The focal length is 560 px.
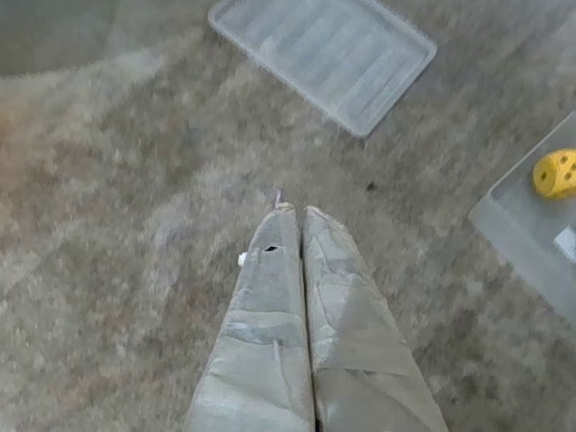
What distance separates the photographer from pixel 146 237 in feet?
2.187

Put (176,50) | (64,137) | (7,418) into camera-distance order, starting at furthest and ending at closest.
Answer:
(176,50) → (64,137) → (7,418)

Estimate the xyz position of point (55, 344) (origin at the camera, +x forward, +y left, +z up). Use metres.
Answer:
(0.608, 0.266, -0.147)

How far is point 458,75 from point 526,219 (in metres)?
0.223

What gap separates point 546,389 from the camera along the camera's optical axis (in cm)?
68.5

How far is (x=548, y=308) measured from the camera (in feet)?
2.362

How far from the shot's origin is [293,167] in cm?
72.7

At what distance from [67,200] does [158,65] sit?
221 millimetres

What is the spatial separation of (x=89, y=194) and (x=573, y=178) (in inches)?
23.66

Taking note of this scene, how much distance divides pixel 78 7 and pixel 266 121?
0.303 metres

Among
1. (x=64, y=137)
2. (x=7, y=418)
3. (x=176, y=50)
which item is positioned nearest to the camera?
(x=7, y=418)

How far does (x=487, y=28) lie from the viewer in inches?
33.34

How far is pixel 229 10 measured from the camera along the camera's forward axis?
78.9cm

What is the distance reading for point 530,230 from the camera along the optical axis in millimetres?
749

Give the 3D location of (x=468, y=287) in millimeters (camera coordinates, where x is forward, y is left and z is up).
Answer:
(711, -225, -92)

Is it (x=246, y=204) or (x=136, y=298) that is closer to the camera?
(x=136, y=298)

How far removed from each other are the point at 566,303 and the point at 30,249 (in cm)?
64.4

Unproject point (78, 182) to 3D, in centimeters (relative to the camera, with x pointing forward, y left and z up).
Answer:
(67.5, 26.0, 4.1)

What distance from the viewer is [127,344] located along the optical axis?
621mm

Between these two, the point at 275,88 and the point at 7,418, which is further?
the point at 275,88

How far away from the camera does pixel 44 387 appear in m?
0.592

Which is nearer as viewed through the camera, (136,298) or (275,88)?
(136,298)

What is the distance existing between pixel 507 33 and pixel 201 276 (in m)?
0.571
